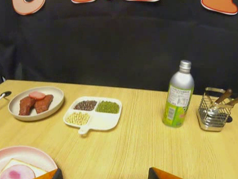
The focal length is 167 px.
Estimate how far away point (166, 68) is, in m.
0.651
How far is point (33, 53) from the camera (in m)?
0.889
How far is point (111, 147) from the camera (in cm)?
39.0
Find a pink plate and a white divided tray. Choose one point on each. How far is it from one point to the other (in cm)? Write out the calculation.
Pink plate: at (1, 163), depth ≈ 31.0 cm
White divided tray: at (103, 120), depth ≈ 47.0 cm
Difference in the image plane ≈ 25.8 cm
Depth difference = 47.0 - 31.0 = 16.0 cm
Straight-line distance = sqrt(difference in the image plane^2 + depth difference^2) = sqrt(25.8^2 + 16.0^2) = 30.4 cm
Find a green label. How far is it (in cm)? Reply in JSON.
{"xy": [179, 101], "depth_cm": 38.9}
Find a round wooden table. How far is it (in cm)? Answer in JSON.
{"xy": [174, 153], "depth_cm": 35.5}
